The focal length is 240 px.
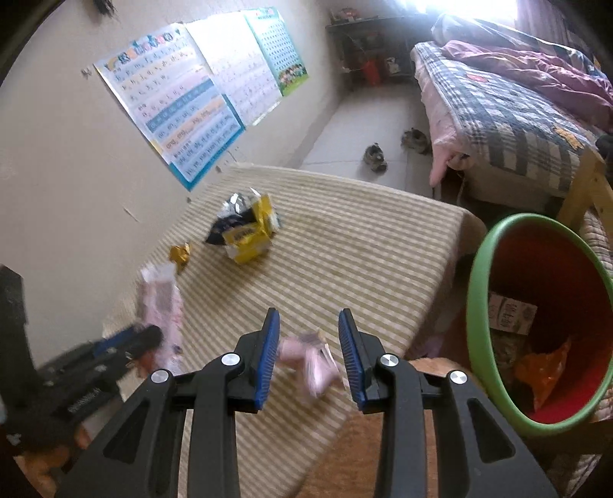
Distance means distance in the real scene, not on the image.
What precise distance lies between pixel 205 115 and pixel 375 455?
37.82 inches

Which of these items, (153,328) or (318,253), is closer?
(153,328)

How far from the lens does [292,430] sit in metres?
0.19

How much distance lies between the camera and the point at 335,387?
0.20 metres

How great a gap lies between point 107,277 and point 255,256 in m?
0.51

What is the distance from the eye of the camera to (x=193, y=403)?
0.06 metres

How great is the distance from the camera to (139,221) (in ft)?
1.83

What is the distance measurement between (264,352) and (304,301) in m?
0.18

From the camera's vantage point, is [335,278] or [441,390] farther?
[335,278]

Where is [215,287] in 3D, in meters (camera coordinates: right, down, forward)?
(-0.137, 0.043, 0.330)

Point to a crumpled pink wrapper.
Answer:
(310, 364)

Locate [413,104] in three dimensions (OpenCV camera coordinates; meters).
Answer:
(0.794, -1.148, 1.341)

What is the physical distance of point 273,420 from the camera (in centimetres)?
19.8

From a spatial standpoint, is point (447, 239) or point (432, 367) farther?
point (447, 239)

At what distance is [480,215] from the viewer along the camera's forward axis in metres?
0.39

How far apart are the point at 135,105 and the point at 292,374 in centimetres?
78.6

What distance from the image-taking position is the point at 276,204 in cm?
38.9

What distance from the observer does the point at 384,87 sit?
168.0 cm
